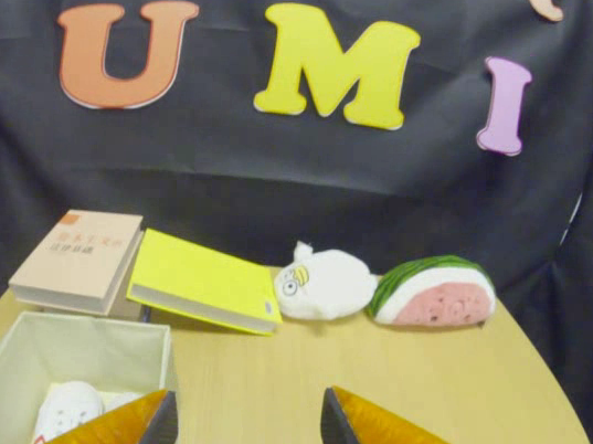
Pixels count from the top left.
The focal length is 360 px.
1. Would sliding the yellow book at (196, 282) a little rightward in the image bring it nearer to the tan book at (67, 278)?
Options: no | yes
no
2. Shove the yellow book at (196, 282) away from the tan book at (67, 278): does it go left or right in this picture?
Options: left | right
right
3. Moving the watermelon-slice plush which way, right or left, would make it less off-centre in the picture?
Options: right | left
left
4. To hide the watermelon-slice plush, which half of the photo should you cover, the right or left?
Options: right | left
right
